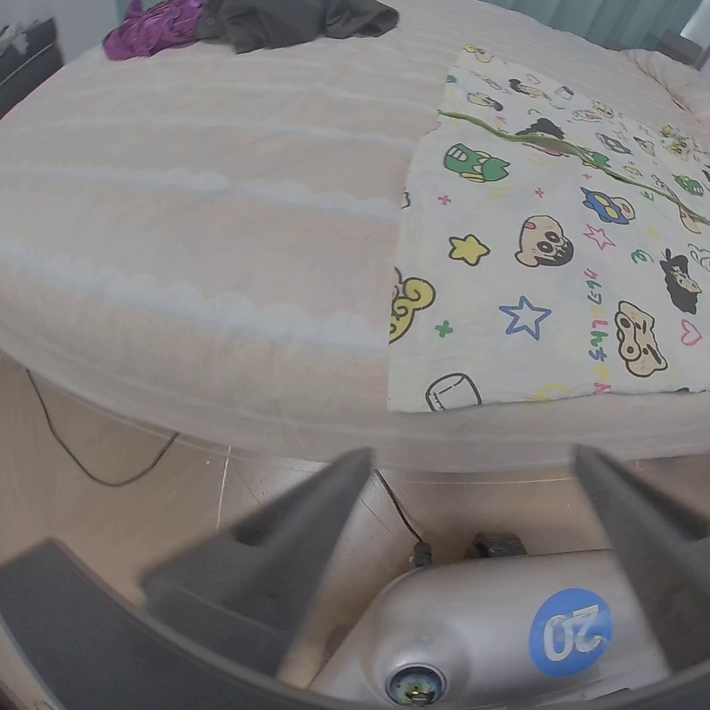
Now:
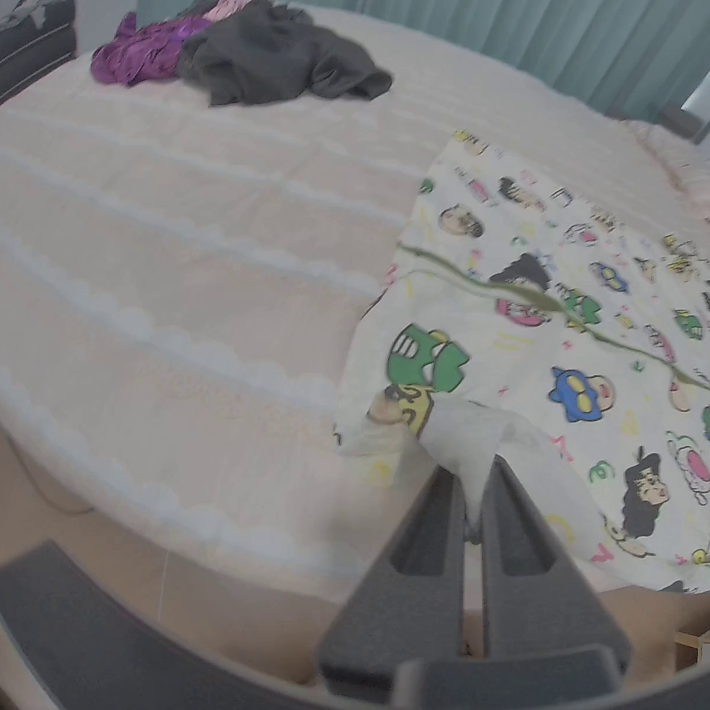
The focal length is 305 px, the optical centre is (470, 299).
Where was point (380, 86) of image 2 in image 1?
[389, 22]
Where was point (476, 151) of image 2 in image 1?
[485, 60]
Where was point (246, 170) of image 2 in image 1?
[287, 87]
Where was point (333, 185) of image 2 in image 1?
[366, 90]
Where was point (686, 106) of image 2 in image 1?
[684, 33]
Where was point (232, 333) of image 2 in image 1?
[304, 177]
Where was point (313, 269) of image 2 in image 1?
[365, 138]
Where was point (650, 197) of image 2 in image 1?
[651, 110]
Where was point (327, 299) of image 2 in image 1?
[381, 154]
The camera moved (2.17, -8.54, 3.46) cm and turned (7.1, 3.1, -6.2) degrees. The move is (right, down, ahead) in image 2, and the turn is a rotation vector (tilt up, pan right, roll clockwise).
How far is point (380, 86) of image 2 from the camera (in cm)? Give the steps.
Same point in image 1: (389, 22)
Lens distortion: too large to triangulate
Depth ≈ 37.1 cm
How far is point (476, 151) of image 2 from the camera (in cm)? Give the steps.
Same point in image 1: (485, 60)
Lens distortion: too large to triangulate
Depth ≈ 34.5 cm
